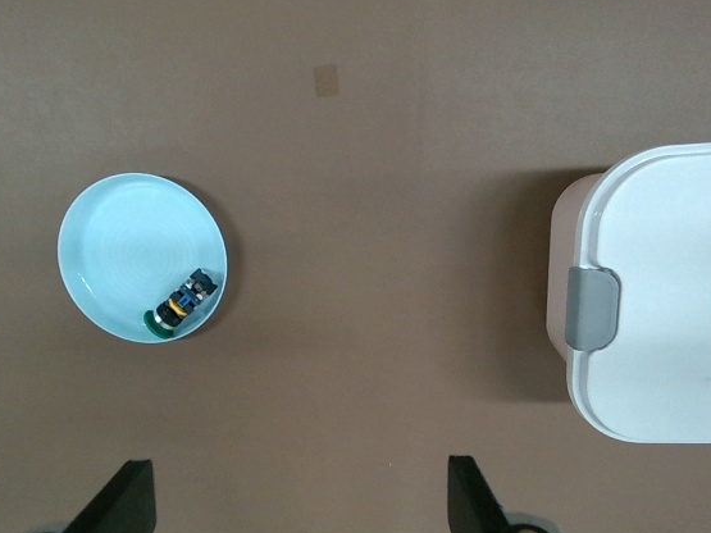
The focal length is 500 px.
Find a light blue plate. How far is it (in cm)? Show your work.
Position in the image: (136, 233)
Endpoints: (60, 231), (225, 285)
Size in the image = √((225 − 60)² + (285 − 231)²) = 174 px
Real size ≈ 18.5 cm
Depth = focal length × real size / size in the image = 500 × 18.5 / 174 = 53.2 cm
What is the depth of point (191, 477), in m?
0.610
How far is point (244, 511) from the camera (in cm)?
61.7
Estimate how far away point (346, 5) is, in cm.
47.8
